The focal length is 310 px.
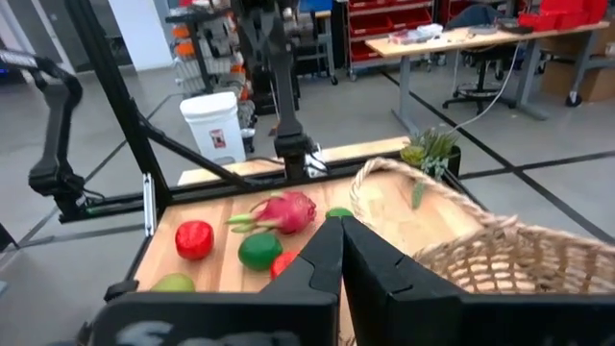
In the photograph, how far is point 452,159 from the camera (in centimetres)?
76.9

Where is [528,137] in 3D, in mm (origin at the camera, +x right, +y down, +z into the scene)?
(1734, -292, 2435)

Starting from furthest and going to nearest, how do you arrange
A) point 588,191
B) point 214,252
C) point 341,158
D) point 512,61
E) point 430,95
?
point 430,95 > point 512,61 > point 588,191 > point 341,158 > point 214,252

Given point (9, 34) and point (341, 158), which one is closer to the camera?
point (341, 158)

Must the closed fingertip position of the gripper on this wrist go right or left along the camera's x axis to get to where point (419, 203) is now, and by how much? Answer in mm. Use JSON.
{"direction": "right", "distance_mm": 241}

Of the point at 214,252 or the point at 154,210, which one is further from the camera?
the point at 154,210

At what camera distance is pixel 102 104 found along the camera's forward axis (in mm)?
4437

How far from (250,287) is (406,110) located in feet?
8.897

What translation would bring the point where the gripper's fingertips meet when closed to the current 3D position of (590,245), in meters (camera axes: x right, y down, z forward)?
(0.232, 0.042, 0.156)

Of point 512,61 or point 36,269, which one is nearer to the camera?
point 36,269

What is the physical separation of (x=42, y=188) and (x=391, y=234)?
826mm

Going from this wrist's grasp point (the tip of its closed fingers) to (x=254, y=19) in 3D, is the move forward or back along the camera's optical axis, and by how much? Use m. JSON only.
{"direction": "forward", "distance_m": 0.374}

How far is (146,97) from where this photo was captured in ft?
14.471

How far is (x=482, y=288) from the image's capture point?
0.398m

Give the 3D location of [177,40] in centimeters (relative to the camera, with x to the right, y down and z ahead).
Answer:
(-100.4, -102.2, 235.4)

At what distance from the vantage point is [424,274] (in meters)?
0.065

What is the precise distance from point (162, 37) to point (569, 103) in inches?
211.79

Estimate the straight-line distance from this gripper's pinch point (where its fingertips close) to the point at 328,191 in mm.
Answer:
680

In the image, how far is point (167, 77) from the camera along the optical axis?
5098 mm

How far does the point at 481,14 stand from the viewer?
111.49 inches

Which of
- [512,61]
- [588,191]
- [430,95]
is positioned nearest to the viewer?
[588,191]

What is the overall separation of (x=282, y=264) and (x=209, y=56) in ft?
7.597

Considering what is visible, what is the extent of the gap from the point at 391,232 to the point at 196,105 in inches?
82.92

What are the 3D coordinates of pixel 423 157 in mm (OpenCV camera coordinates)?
(272, -42, 737)

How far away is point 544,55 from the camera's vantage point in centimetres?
289.5

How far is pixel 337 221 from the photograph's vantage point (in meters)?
0.099

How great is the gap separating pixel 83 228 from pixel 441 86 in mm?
3709
